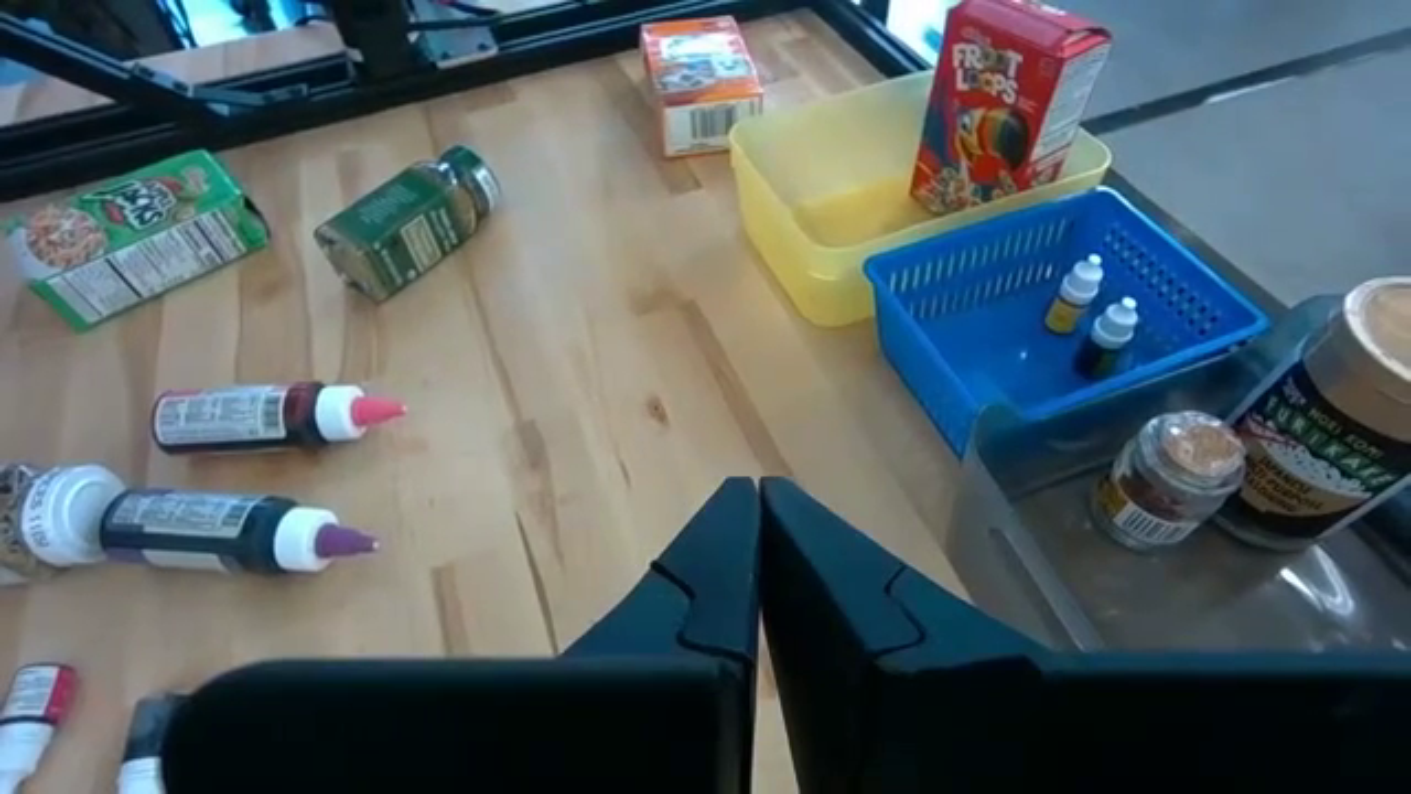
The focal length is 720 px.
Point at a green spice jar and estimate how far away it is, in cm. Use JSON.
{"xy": [408, 223], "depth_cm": 42.6}
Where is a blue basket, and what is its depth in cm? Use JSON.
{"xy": [1072, 331], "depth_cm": 39.4}
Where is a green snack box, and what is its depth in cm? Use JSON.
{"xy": [122, 232], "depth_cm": 42.9}
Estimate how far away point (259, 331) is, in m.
0.430
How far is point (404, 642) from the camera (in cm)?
31.1
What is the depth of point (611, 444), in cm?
36.9
